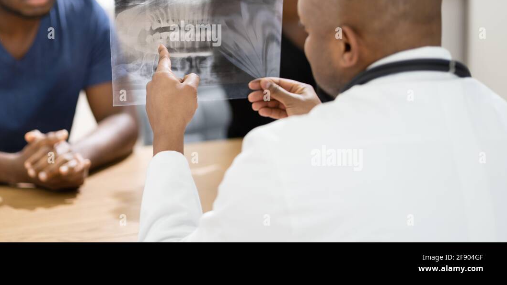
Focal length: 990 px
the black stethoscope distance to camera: 1.4 m
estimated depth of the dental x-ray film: 1.7 m
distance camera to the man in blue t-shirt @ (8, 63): 2.0 m
